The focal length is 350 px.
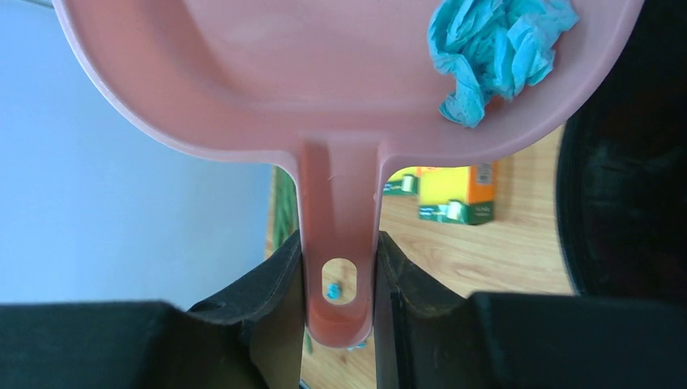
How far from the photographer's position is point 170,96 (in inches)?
4.10

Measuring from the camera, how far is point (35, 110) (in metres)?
0.644

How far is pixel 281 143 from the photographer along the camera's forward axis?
0.102m

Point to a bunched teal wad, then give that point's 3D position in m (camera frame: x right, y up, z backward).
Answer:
(498, 49), at (0.047, 0.042, -0.102)

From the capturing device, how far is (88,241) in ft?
2.375

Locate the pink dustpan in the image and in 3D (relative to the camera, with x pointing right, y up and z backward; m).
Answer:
(243, 73), at (-0.032, 0.039, -0.114)

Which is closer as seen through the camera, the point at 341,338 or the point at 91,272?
the point at 341,338

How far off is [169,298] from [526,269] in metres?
0.786

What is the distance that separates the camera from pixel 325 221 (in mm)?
111

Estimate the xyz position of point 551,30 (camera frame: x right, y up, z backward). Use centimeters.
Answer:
(5.8, 4.5, -9.5)

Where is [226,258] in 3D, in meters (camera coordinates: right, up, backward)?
(-0.299, -0.172, -0.912)

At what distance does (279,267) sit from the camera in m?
0.097

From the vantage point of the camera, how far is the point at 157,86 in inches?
4.02

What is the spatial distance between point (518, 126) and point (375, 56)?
48 millimetres

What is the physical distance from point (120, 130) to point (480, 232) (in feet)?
2.388

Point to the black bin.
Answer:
(624, 219)

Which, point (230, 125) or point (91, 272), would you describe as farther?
point (91, 272)

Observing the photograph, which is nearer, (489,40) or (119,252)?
(489,40)

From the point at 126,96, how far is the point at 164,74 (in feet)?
0.054

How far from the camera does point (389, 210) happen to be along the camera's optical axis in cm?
58.4
